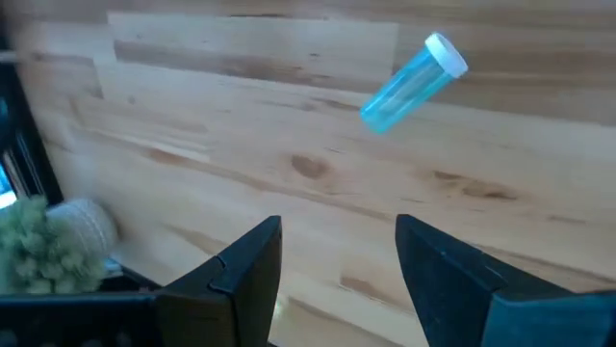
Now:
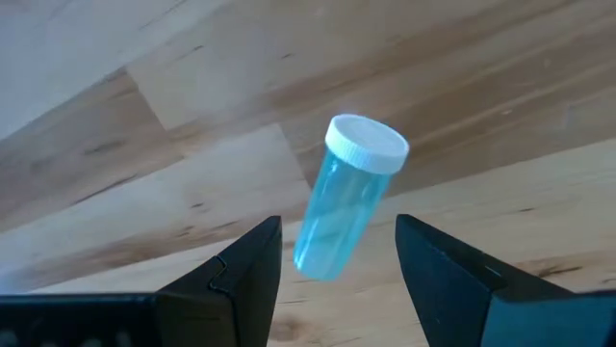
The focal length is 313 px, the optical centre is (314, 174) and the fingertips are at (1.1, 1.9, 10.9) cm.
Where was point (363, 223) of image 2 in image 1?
[405, 112]
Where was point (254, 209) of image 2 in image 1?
[346, 73]
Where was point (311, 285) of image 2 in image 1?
[351, 143]
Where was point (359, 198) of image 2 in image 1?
[419, 93]
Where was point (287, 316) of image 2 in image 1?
[321, 160]
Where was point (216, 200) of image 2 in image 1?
[327, 56]
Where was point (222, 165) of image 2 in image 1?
[346, 35]
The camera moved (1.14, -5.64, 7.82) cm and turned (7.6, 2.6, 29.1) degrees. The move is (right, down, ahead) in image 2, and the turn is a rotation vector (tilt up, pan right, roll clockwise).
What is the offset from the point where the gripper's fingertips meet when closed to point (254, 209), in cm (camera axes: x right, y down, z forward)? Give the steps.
In image 1: (346, 73)
Lens distortion: small
Corrected for the turn = (346, 73) rotated by (-7.6, -2.6, -29.1) degrees = (290, 116)
Parallax in y = 116 − 209 = -93 px
Pixels from centre = 116 − 174 = -58 px
Depth = (focal length × move down − pixels from centre × move ahead) / parallax = (313 × (-5.64) − (-58) × 7.82) / (-93) = (-1765.32 − (-453.56)) / (-93) = -1311.76 / (-93) = 14.1 cm
Right of the camera = (x − centre x) × depth / focal length = (254 − 314) × 14.1 / 313 = -2.7 cm
Down from the camera = (y − centre y) × depth / focal length = (209 − 174) × 14.1 / 313 = 1.6 cm
Offset = (right, down, depth) − fingertips = (-2.7, 1.6, 14.1) − (1.1, 1.9, 10.9) = (-3.8, -0.3, 3.2) cm
Between the fingers? no
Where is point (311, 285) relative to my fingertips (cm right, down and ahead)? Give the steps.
In image 1: (351, 143)
Lens distortion: small
Corrected for the turn = (351, 143) rotated by (-7.6, -2.6, -29.1) degrees = (328, 173)
Parallax in y = 173 − 285 = -112 px
Pixels from centre = 173 − 174 = -1 px
Depth = (focal length × move down − pixels from centre × move ahead) / parallax = (313 × (-5.64) − (-1) × 7.82) / (-112) = (-1765.32 − (-7.82)) / (-112) = -1757.5 / (-112) = 15.7 cm
Right of the camera = (x − centre x) × depth / focal length = (311 − 314) × 15.7 / 313 = -0.2 cm
Down from the camera = (y − centre y) × depth / focal length = (285 − 174) × 15.7 / 313 = 5.6 cm
Offset = (right, down, depth) − fingertips = (-0.2, 5.6, 15.7) − (1.1, 1.9, 10.9) = (-1.3, 3.7, 4.8) cm
Between the fingers? no
